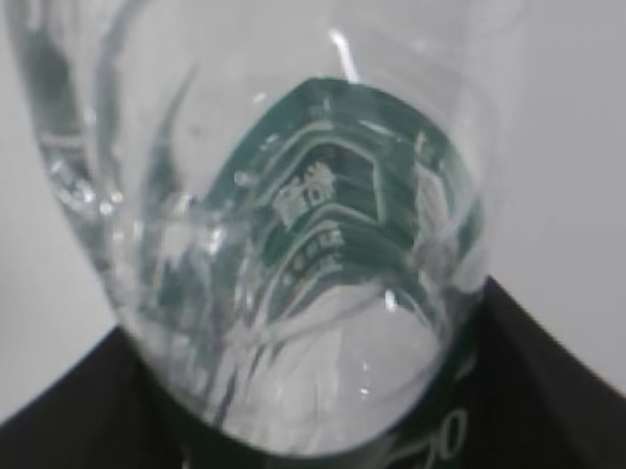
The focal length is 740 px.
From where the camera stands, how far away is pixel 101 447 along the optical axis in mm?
75

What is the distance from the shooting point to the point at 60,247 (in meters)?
0.319

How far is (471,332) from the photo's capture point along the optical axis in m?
0.100

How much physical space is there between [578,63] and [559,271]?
13.8 cm

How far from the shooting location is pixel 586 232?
0.432m

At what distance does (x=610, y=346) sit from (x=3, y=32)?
0.339 meters

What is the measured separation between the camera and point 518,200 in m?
0.444

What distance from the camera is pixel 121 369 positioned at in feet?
0.295

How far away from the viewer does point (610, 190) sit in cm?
43.6

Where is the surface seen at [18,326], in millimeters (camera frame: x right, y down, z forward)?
(-116, 36, 300)

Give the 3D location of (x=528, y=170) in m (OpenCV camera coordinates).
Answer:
(0.132, -0.039, 0.449)

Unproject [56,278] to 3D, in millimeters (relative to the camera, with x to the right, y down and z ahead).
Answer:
(-109, 18, 320)

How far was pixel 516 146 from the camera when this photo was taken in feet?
1.497

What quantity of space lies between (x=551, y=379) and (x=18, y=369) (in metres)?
0.264

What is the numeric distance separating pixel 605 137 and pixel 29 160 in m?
0.329

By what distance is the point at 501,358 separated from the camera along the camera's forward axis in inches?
3.61

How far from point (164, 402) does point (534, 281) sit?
36.6 cm
